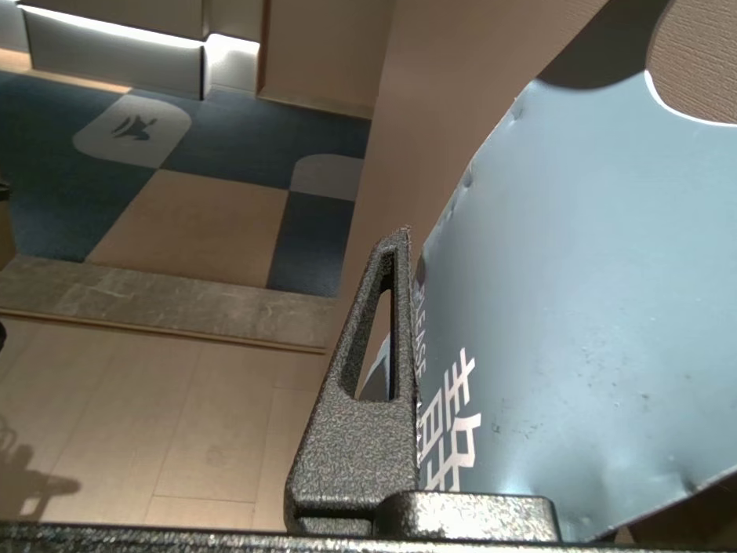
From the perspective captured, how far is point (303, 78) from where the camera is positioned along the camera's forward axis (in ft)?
9.675

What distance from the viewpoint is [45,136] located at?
7.054 feet

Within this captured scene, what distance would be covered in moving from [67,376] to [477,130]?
1.176 m

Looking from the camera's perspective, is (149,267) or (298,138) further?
(298,138)

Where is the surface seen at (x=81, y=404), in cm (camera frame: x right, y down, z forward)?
(-63.7, 28.4, 113.8)

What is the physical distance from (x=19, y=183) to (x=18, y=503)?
4.292 feet

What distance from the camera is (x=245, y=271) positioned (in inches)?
63.76

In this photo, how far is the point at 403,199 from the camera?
60.2cm

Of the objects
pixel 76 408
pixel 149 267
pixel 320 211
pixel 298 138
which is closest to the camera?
pixel 76 408

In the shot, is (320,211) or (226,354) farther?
(320,211)

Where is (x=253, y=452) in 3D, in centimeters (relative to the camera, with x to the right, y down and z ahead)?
(-24.6, 38.0, 109.7)

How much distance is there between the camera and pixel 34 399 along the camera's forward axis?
3.704 feet

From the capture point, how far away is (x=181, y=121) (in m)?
2.514

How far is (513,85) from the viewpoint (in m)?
0.324

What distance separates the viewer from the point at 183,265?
1594 mm

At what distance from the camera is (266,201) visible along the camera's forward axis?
6.599 feet

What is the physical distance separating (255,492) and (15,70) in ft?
9.135

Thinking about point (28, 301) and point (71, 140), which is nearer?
point (28, 301)

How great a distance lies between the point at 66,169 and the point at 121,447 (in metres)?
1.332

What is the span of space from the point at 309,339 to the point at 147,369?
1.347 ft

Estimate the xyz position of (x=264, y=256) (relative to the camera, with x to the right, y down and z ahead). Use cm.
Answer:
(-34.3, -6.8, 170.4)

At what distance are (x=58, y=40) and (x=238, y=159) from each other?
4.148ft

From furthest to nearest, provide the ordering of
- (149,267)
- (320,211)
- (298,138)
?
(298,138) > (320,211) > (149,267)
